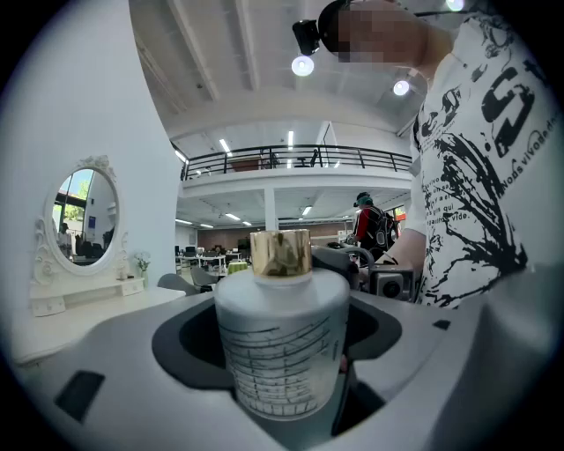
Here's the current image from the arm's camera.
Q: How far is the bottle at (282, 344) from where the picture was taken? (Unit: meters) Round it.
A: 0.06 m.
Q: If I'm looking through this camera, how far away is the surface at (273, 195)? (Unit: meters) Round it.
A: 3.06 m.
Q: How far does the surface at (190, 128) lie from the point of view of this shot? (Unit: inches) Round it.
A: 124 in.
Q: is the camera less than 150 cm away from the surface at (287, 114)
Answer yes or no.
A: No.
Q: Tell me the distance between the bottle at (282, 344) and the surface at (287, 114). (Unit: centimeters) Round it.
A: 484 cm.
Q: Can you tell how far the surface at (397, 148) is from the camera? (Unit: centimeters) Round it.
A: 344 cm.
